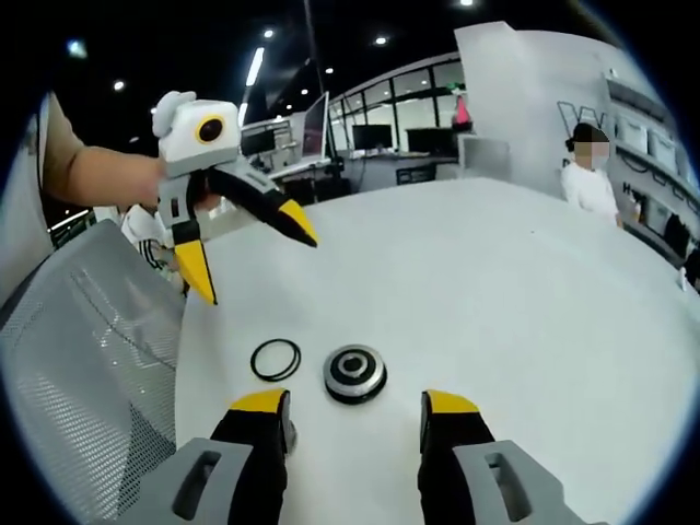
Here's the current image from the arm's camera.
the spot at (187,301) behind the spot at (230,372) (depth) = 104 mm
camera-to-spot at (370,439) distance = 120 mm
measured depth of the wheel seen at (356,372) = 144 mm
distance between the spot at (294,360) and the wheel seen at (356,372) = 63 mm
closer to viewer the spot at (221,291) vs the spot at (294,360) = The spot at (294,360)
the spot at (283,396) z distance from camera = 96 mm
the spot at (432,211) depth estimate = 476 mm
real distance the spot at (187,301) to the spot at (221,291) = 62 mm
